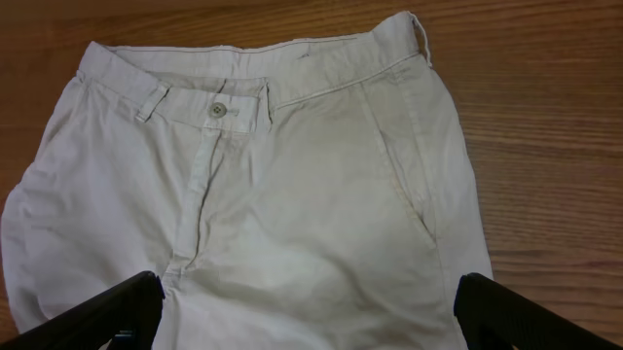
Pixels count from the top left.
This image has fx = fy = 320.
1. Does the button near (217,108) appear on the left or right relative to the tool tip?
Left.
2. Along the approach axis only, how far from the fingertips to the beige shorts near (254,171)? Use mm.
Roughly 229 mm ahead of the tips.
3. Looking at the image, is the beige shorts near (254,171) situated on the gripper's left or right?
Pretty sure it's left.
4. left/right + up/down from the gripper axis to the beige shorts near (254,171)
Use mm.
Move the gripper 58 mm left and 64 mm down.
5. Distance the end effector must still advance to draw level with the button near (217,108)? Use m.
0.284 m ahead.
